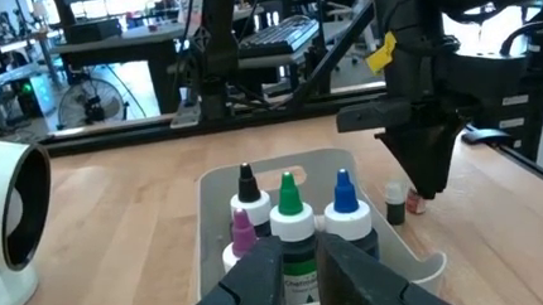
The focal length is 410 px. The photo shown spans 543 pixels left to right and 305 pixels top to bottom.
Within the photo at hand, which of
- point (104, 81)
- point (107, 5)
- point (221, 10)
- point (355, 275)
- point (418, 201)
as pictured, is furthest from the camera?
point (104, 81)

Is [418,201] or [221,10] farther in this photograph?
[221,10]

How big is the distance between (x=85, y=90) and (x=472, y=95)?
353.4 cm

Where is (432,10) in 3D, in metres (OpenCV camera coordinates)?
(0.133, -0.118, 0.350)

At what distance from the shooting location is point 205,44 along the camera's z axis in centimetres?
66.4

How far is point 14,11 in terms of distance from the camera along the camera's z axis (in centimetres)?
399.4

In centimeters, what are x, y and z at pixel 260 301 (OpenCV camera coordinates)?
(-0.2, 2.5, 6.7)

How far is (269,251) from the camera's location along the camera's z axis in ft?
0.30

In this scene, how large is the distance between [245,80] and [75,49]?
534 mm

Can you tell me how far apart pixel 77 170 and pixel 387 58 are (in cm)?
51.5

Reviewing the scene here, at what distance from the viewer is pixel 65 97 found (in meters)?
3.40

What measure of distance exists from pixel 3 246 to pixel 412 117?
0.34 meters

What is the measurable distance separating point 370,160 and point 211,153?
0.25m

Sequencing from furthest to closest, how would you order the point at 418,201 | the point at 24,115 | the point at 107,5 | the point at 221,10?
the point at 24,115, the point at 107,5, the point at 221,10, the point at 418,201

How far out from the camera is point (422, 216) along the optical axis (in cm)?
40.8

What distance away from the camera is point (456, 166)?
49.4cm

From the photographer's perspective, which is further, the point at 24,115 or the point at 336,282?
the point at 24,115

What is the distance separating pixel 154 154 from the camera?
676 mm

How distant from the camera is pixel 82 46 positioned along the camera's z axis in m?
1.18

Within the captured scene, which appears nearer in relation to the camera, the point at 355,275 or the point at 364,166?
the point at 355,275

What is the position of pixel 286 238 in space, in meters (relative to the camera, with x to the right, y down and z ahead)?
(0.008, 0.052, 0.244)

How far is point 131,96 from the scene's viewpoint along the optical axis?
3.27m

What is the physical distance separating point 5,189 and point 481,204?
16.69 inches
